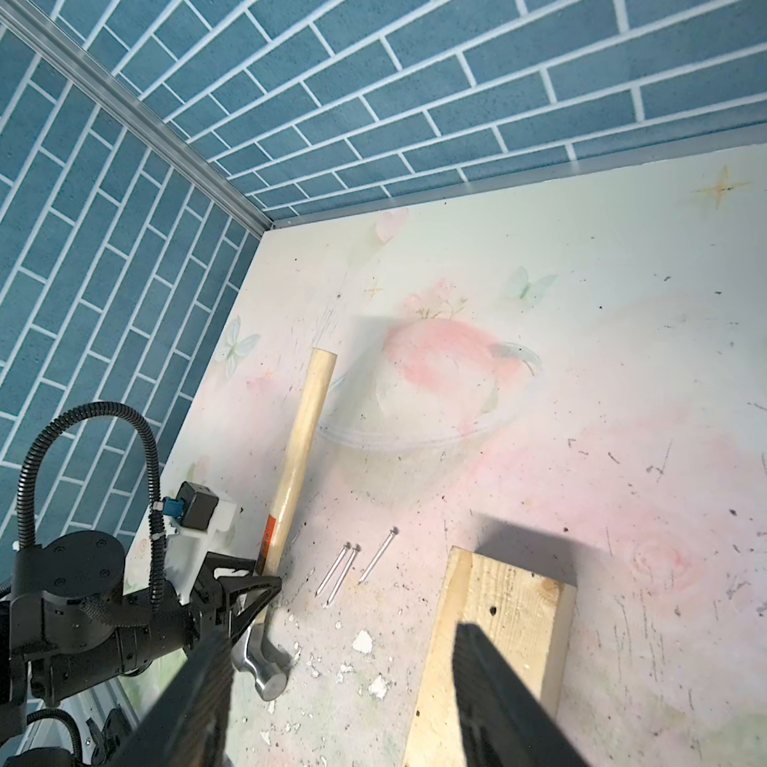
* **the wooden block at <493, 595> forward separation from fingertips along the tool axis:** 150 millimeters.
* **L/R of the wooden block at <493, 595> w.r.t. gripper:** Right.
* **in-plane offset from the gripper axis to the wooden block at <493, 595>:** Right 111 millimeters, then down 161 millimeters.
